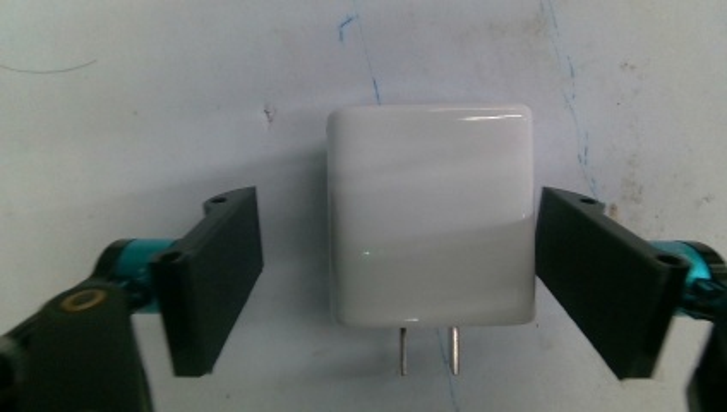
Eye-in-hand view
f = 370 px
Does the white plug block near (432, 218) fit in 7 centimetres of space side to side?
Yes

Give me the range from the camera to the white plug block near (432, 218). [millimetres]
80 millimetres

